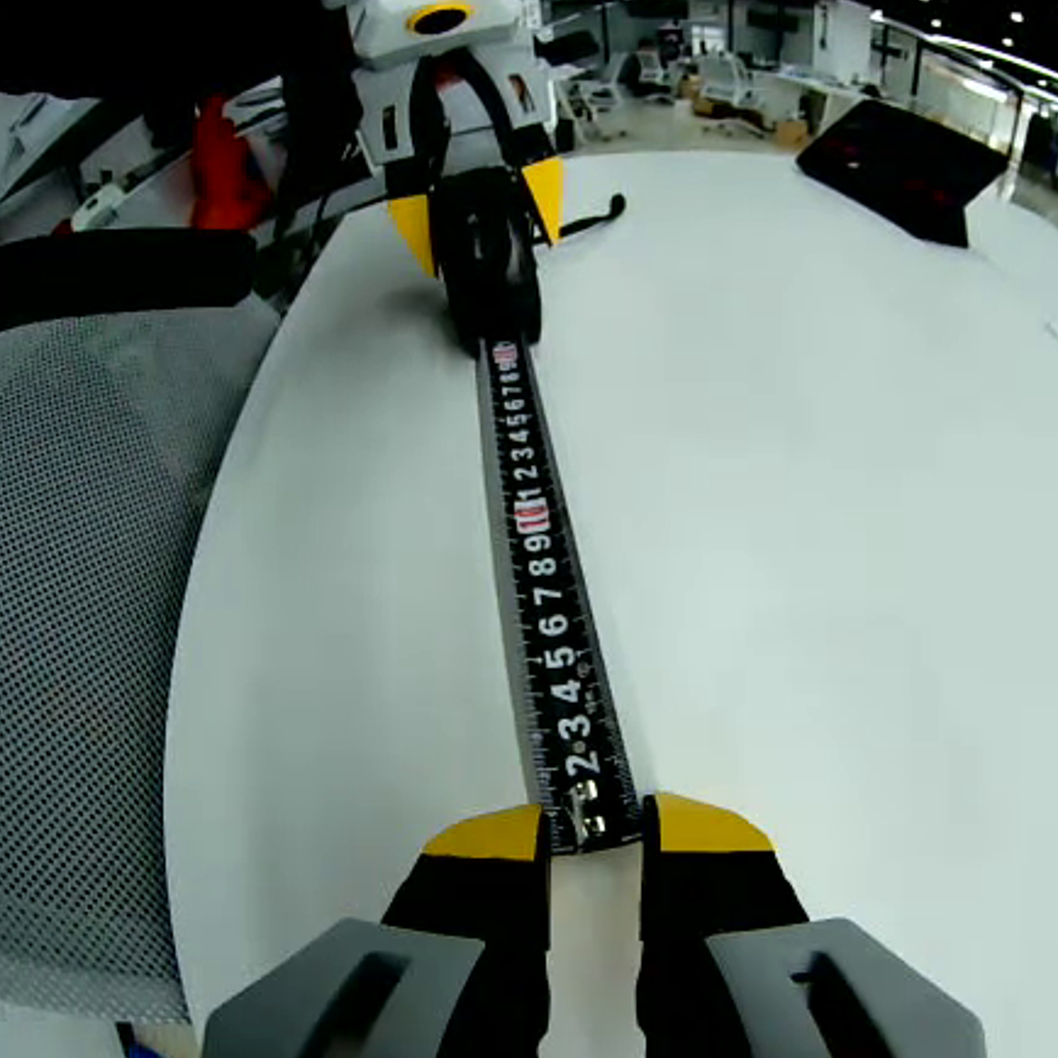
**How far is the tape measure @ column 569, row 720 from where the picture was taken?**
The depth is 13.1 cm.

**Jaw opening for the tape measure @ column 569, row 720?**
2.6 cm or so.

